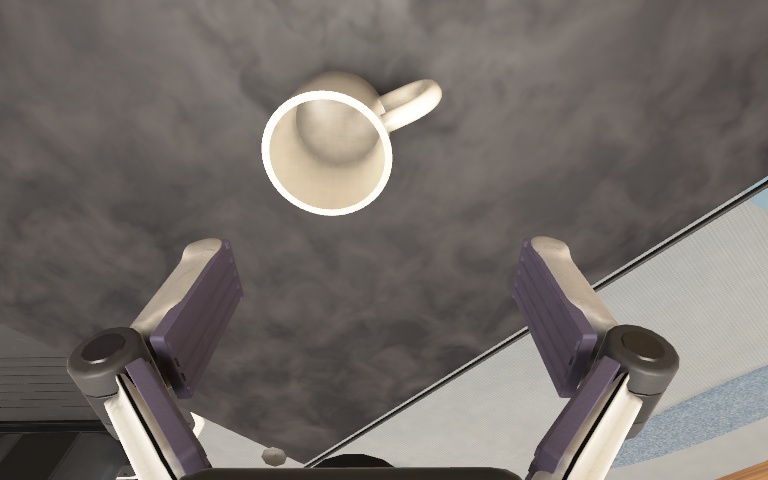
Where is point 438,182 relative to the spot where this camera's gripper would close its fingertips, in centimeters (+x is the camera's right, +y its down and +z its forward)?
(4.5, -5.4, 17.1)

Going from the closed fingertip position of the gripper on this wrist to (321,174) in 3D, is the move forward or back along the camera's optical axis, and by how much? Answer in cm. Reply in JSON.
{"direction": "forward", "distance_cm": 13.4}

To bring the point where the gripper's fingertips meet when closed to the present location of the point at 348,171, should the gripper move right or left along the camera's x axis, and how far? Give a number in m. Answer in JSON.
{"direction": "left", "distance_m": 0.023}

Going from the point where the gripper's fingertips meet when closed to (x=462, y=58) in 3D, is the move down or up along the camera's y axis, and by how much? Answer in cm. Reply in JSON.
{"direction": "up", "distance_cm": 12.9}

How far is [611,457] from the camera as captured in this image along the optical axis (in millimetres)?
76

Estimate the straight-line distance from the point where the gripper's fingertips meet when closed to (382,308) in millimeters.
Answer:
248

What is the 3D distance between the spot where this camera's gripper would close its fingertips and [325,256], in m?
0.214

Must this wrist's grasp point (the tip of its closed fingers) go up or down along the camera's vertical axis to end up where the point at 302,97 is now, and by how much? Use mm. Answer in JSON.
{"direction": "up", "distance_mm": 81}

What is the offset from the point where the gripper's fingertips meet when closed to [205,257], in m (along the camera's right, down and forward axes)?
(-0.052, -0.004, -0.017)

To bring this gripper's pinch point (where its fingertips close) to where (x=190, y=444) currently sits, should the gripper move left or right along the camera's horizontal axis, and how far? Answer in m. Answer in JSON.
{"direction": "left", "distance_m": 0.033}

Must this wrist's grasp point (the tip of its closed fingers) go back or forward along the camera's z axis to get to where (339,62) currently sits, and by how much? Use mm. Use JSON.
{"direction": "forward", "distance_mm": 124}

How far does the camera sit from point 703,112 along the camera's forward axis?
0.279 m

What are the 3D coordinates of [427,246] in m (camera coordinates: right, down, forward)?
(0.038, 0.006, 0.339)

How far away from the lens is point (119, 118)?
0.279m

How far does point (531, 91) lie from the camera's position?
10.64 inches

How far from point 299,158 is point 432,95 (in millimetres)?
101

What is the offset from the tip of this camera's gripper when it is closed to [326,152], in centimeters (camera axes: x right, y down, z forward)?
(-4.0, -7.3, 15.1)

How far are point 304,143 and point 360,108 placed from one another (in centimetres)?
9.3

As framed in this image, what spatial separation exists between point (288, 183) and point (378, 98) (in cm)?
8.1

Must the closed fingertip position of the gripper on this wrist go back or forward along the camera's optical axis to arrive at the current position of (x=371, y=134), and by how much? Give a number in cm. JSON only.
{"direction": "forward", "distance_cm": 14.4}
